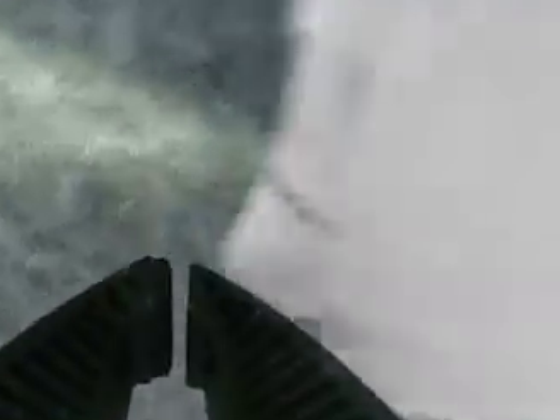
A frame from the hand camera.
Depth estimate for pixel (279, 55), please. In centimetres, please. No need to be exact. Digits only.
12
For this image, determine the depth of pixel (159, 318). In centimetres, please. No need to be exact. Digits only.
12
distance from camera to pixel (137, 328)? In centimetres, please. No need to be exact. Digits only.
12
What's the spatial distance between pixel (279, 55) and pixel (137, 328)? In centimetres, please. No need to be exact. Digits only.
5
How far does pixel (168, 110) lie from the point of view of this shot? In centimetres, please. No need to be exact. Digits only.
13
